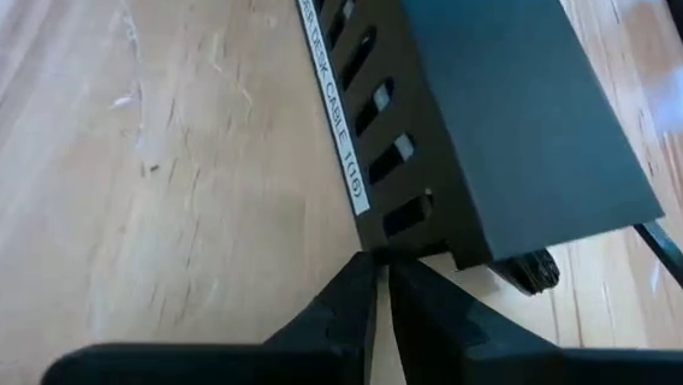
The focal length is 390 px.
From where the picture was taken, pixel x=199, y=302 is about 8.2 cm away.
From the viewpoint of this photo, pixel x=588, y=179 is 8.2 cm away.
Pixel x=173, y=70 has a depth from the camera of 10.5 cm.
